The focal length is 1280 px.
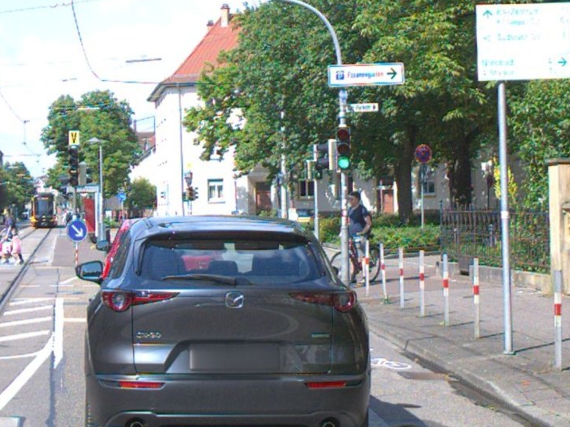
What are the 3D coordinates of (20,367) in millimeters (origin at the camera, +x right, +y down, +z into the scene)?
(-2670, 1482, 12801)

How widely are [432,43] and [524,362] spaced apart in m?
21.5

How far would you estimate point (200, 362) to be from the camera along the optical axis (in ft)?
24.4

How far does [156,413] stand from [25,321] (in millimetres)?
11153

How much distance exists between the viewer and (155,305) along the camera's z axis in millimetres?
7393

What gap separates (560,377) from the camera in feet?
38.6

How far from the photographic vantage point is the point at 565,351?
43.8 ft

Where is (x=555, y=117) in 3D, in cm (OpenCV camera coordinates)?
(442, -151, 2146)

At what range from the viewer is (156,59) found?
5956cm

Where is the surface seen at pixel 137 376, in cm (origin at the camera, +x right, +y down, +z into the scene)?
(-86, 90, 736)

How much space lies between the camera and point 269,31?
4517 centimetres

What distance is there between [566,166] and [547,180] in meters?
1.17

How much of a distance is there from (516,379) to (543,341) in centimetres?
281

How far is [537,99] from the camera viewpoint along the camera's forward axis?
69.6 feet

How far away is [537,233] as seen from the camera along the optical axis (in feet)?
75.4

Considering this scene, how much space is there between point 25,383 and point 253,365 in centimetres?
469

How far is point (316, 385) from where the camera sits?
715 cm

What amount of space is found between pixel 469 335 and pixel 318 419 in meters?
8.20
